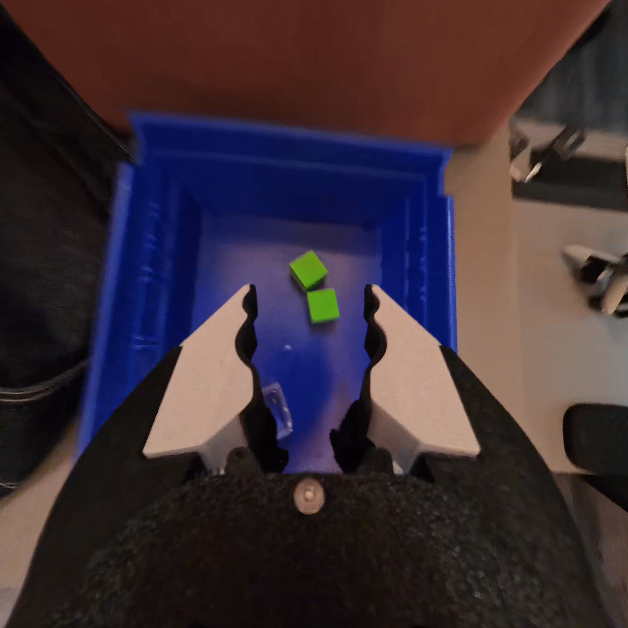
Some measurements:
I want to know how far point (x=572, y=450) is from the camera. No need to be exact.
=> around 51cm
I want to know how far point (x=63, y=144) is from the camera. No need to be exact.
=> around 21cm
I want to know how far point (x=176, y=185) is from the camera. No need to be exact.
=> around 21cm
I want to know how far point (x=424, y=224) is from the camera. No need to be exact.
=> around 20cm
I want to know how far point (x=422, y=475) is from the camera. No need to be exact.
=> around 6cm
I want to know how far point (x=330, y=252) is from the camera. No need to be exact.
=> around 27cm
